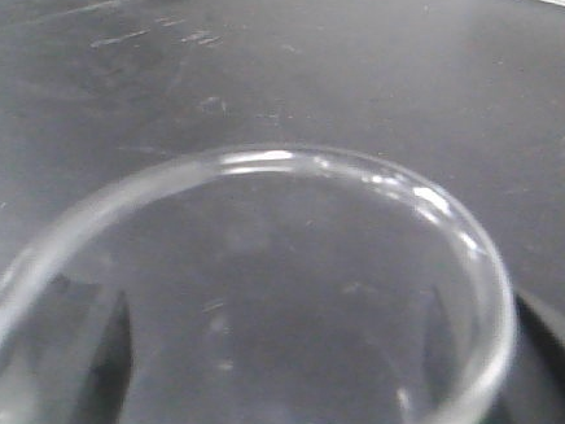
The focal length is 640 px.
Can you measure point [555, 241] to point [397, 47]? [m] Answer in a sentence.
Between point [555, 241] and point [397, 47], the distance is 0.187 metres.
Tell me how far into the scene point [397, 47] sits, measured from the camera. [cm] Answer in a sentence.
The camera is separated from point [397, 47] by 36.5 centimetres.
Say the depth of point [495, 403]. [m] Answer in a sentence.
In this image, the depth of point [495, 403] is roughly 0.085 metres.
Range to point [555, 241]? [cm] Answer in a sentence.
From the viewpoint of this photo, point [555, 241] is 21.2 centimetres away.
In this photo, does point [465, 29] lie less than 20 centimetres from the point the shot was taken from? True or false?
False.
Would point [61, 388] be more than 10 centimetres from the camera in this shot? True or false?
False.
